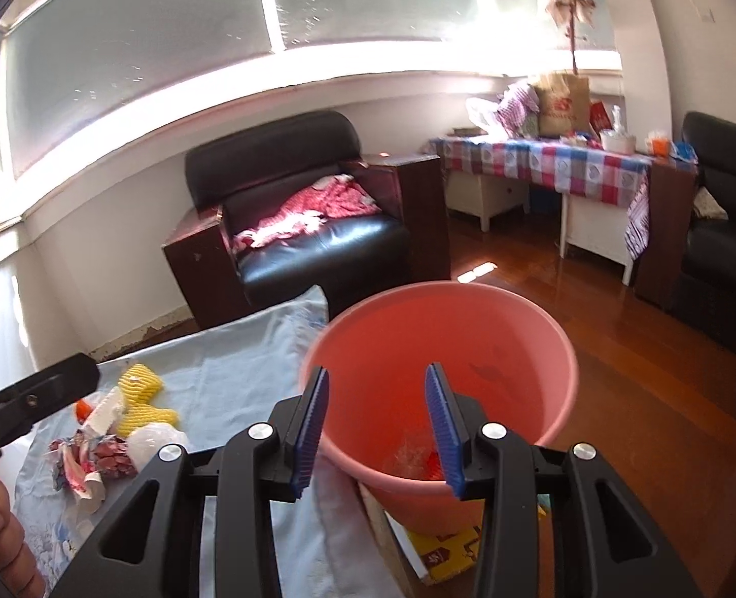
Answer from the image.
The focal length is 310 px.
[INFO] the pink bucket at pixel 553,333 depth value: 228 mm
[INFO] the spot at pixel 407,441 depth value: 367 mm
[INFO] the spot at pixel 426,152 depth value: 1717 mm
